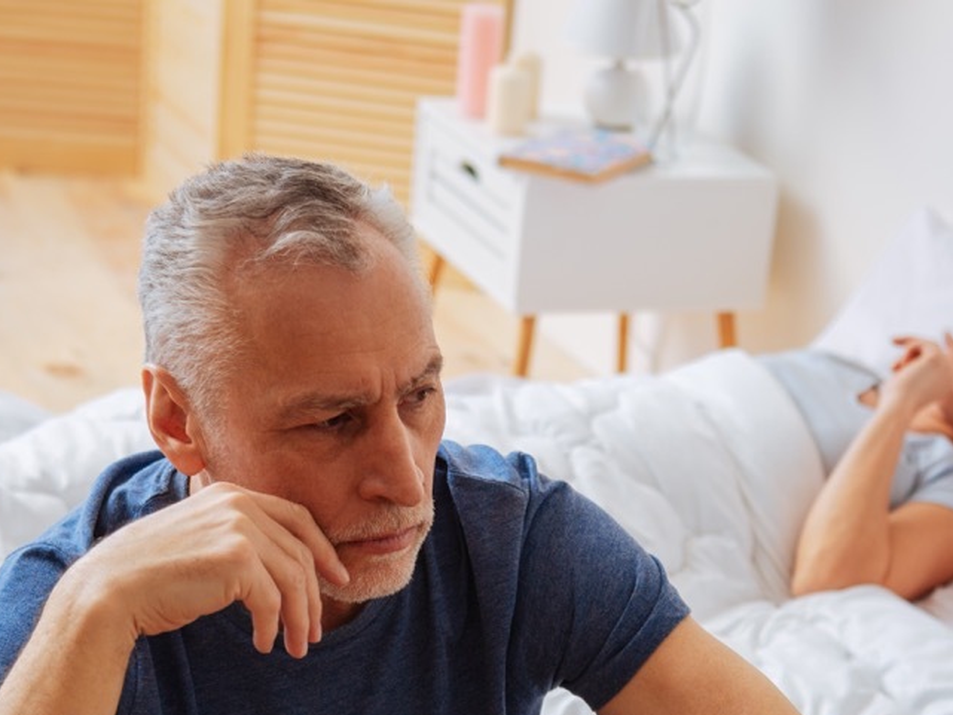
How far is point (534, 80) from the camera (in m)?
3.316
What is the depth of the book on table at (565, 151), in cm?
310.5
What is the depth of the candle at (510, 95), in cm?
326.2
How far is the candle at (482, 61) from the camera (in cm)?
343.8
